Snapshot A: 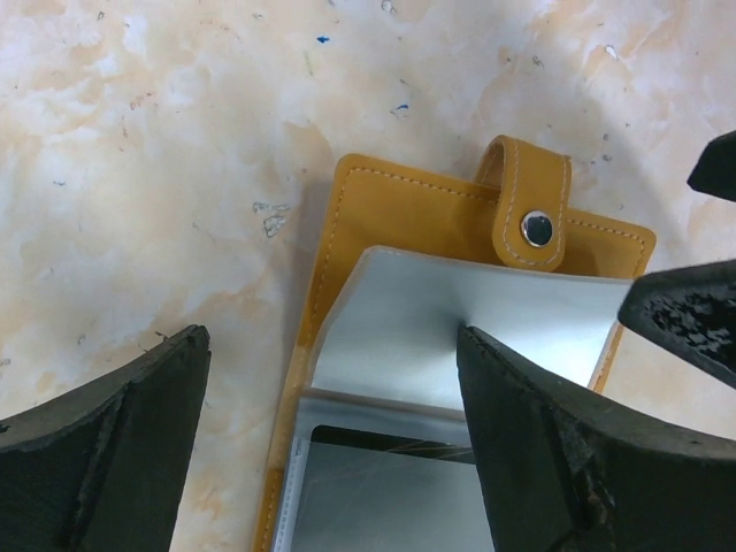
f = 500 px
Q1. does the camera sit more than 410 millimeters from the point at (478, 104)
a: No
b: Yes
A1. a

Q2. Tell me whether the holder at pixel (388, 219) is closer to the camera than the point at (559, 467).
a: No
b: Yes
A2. a

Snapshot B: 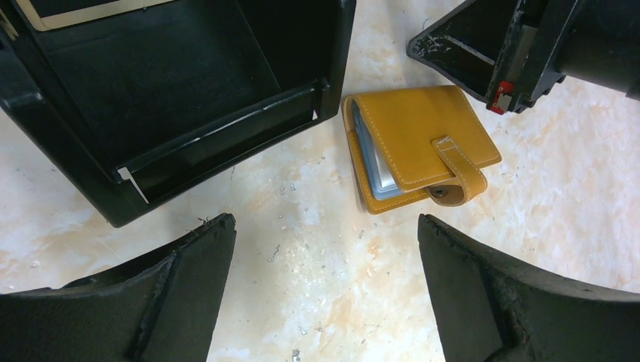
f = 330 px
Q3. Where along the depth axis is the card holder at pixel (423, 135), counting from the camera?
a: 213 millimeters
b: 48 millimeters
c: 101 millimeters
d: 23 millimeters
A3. a

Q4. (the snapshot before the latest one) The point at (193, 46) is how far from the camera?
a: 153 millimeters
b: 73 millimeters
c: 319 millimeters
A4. a

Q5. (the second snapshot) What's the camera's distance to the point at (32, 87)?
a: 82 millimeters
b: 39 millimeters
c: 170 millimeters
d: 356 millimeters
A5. a

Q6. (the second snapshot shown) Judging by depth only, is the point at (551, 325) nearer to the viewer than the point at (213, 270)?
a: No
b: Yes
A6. b

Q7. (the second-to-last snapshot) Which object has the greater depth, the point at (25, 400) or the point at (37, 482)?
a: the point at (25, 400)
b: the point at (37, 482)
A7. a

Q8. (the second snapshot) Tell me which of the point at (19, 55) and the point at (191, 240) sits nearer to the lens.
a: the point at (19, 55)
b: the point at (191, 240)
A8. a

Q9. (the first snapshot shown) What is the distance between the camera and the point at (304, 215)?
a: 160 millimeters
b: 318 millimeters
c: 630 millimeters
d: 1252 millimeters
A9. a

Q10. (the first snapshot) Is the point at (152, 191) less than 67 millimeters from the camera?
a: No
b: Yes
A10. a

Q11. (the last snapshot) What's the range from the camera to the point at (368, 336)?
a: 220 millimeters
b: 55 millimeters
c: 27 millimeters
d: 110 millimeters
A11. a

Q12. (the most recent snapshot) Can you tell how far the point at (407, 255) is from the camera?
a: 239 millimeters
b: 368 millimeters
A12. a

